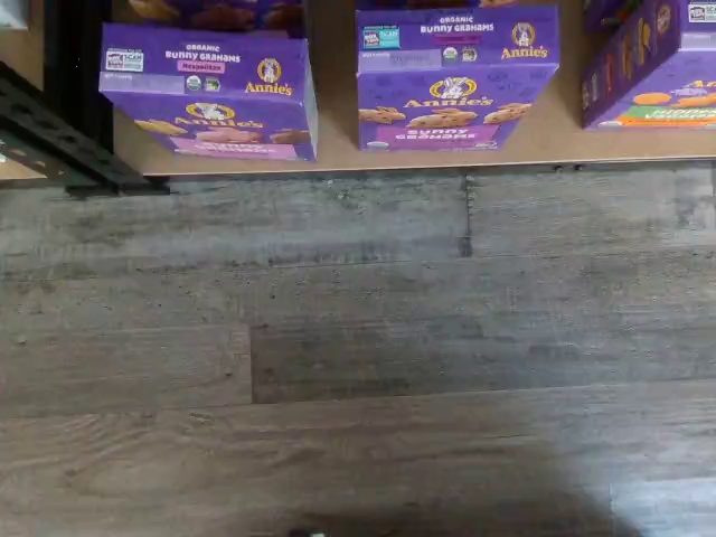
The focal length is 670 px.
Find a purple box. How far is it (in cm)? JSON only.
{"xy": [451, 77], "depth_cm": 47.3}
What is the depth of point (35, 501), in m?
0.697
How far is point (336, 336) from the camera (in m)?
0.712
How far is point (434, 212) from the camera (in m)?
0.725
